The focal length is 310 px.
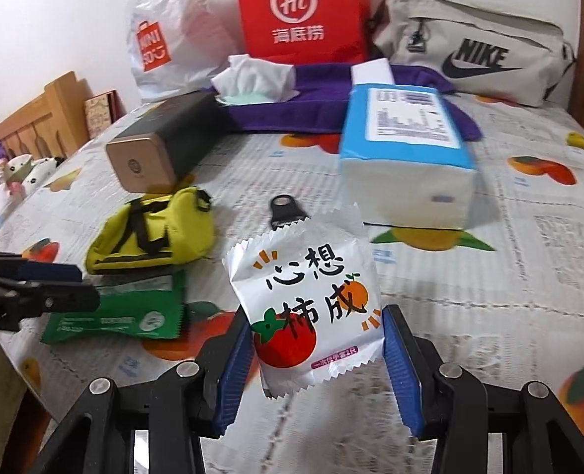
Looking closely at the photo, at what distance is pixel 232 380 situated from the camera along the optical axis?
0.078 meters

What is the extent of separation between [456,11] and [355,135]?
394 millimetres

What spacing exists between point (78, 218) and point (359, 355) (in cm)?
32.6

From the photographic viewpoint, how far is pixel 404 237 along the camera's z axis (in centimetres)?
19.9

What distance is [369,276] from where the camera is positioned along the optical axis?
0.113 meters

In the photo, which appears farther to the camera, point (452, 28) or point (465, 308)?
point (452, 28)

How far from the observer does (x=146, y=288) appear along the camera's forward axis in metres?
0.197

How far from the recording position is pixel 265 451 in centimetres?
11.5

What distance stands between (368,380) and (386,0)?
55.6 centimetres

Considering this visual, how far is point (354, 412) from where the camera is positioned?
0.405 ft

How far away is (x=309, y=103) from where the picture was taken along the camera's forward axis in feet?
1.013

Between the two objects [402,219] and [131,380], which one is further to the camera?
[402,219]

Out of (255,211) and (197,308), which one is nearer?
(197,308)

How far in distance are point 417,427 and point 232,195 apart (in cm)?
23.5

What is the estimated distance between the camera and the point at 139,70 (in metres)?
0.522

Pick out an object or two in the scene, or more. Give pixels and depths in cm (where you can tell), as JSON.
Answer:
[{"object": "tissue pack", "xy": [254, 82], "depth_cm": 38.5}, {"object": "grey belt bag", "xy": [472, 45], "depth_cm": 35.1}, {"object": "white snack packet", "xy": [308, 303], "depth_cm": 10.8}, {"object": "red paper bag", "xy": [301, 5], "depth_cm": 41.8}, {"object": "purple towel", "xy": [328, 100]}, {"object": "blue tissue box", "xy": [405, 144], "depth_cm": 18.1}]

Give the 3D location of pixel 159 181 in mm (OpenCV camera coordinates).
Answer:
(-132, -54, 280)

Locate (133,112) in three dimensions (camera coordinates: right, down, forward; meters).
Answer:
(-0.350, -0.265, 0.562)
